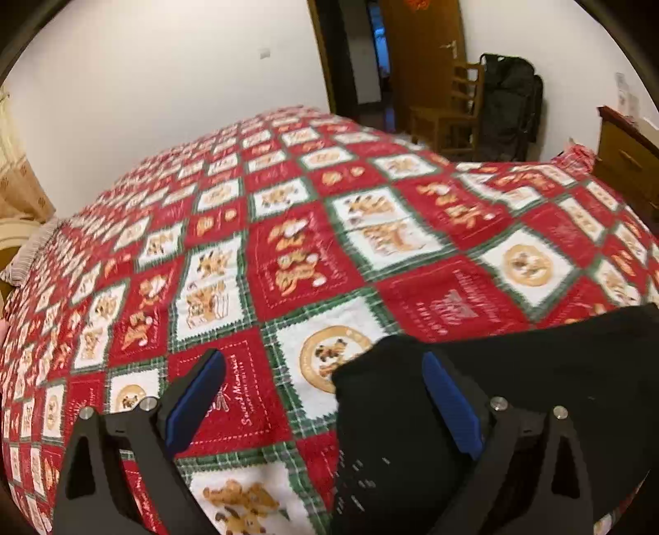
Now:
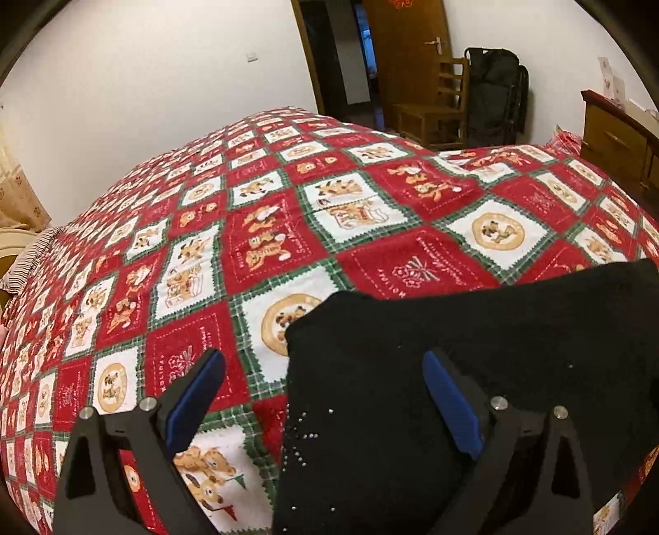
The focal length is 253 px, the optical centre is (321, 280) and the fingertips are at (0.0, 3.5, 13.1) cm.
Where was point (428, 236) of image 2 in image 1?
[464, 268]
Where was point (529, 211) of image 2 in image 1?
[556, 244]
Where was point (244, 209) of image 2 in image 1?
[269, 221]
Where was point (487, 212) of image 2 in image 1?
[517, 244]
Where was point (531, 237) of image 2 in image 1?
[558, 273]
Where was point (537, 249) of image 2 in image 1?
[564, 286]
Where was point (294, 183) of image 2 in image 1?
[321, 196]
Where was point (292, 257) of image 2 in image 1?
[327, 283]
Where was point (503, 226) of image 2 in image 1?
[532, 259]
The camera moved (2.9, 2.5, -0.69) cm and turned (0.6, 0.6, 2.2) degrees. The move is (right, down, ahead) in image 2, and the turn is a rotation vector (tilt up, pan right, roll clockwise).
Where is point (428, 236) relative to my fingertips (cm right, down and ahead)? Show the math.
Same point in image 1: (464, 268)
Lens distortion: too large to triangulate
Depth: about 19.9 cm
Right of the camera: about 9.1 cm
Down from the camera: about -3.7 cm
From the fingertips = (right, down, depth) - fingertips = (9.1, -3.7, 19.9) - (0.0, 3.5, 13.1) = (9.1, -7.2, 6.8) cm
Would the fingertips close on that exact spot? no
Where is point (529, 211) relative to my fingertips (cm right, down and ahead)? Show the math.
Same point in image 1: (556, 244)
Lens distortion: too large to triangulate
Depth: about 18.1 cm
Right of the camera: about 20.7 cm
Down from the camera: about -6.9 cm
From the fingertips = (right, down, depth) - fingertips = (20.7, -6.9, 18.1) - (0.0, 3.5, 13.1) = (20.7, -10.4, 5.0) cm
Would the fingertips close on that exact spot? no
